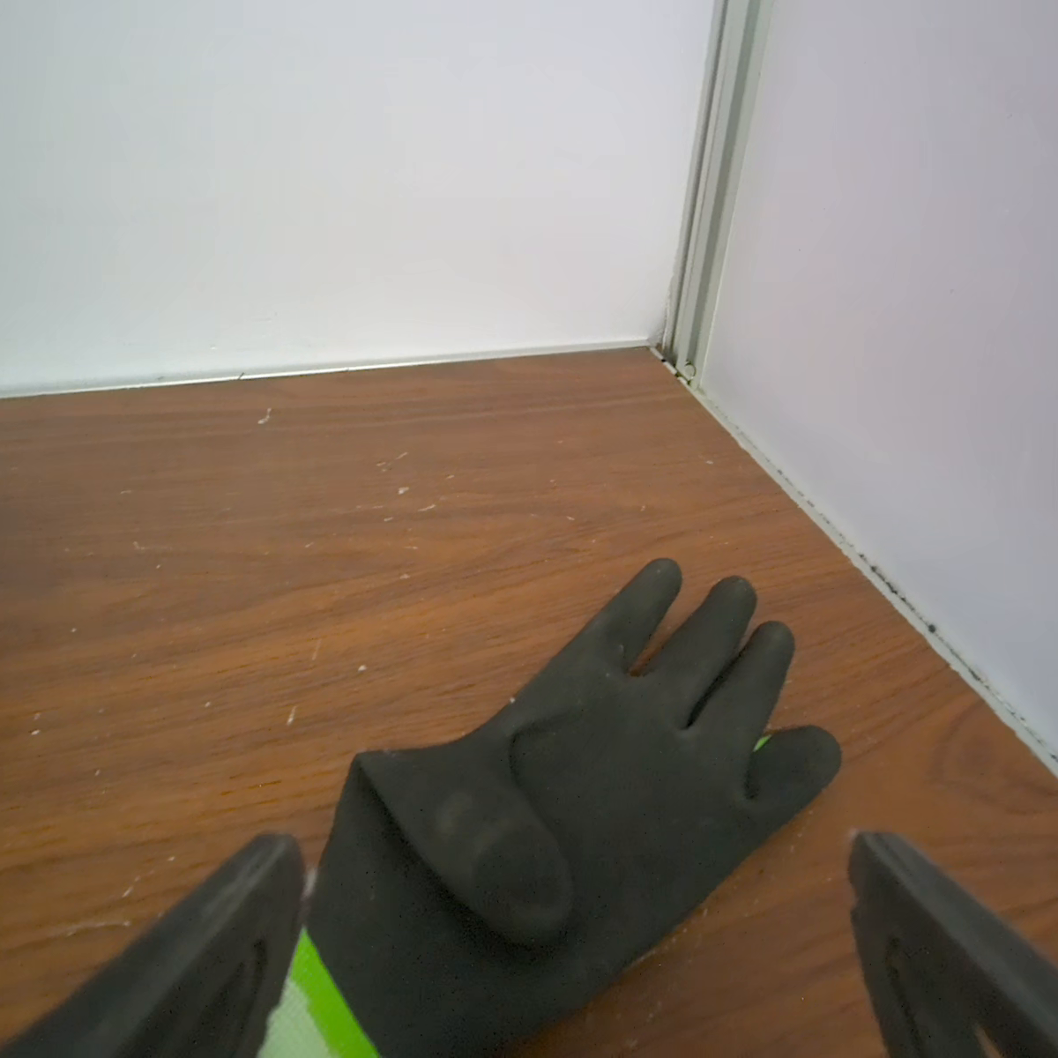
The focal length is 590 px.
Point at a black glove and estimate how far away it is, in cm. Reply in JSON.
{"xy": [528, 846], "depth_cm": 17.1}
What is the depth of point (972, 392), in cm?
30.0
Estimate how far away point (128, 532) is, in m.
0.312
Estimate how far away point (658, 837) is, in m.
0.180
